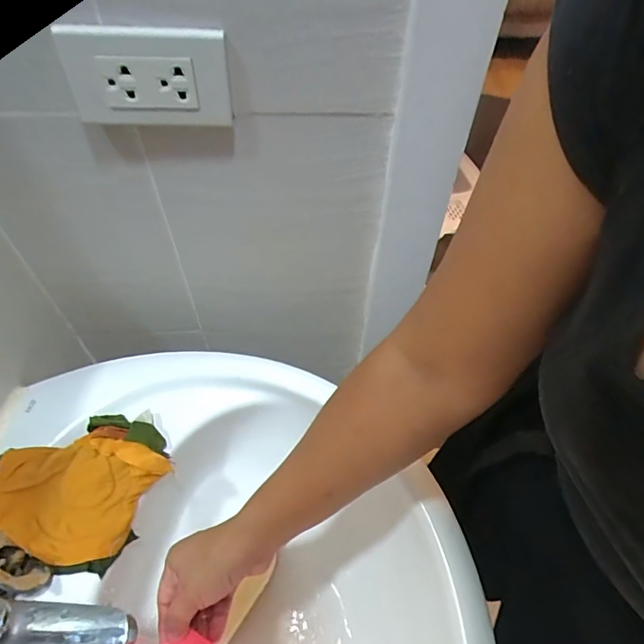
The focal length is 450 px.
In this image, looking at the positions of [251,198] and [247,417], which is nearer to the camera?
[251,198]

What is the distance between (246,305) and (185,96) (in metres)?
0.263

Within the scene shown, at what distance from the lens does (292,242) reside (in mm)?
476

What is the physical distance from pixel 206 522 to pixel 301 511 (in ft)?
0.765

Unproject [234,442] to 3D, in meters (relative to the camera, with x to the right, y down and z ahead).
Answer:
(-0.101, 0.138, 0.514)

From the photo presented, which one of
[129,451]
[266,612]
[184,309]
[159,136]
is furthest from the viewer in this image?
[184,309]

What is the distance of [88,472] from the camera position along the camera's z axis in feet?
1.368

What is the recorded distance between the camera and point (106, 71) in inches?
12.90

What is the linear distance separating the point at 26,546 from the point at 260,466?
0.240 m

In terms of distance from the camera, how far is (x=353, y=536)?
49.2 cm

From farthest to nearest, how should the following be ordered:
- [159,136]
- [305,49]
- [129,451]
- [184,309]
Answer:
1. [184,309]
2. [129,451]
3. [159,136]
4. [305,49]

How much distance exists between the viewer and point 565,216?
18.8 cm

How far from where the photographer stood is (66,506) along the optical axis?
0.401m

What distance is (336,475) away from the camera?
336mm

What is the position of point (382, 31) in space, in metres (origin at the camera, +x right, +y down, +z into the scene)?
(0.044, -0.211, 0.323)

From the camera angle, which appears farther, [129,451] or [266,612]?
[266,612]

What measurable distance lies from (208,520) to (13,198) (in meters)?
0.400

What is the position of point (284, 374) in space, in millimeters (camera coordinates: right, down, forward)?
(-42, 59, 505)

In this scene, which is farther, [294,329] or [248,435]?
[294,329]

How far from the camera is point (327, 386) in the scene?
1.648 ft

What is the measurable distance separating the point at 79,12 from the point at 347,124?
22.5 cm

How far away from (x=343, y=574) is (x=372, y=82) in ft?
1.577

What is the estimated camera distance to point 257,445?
528 millimetres
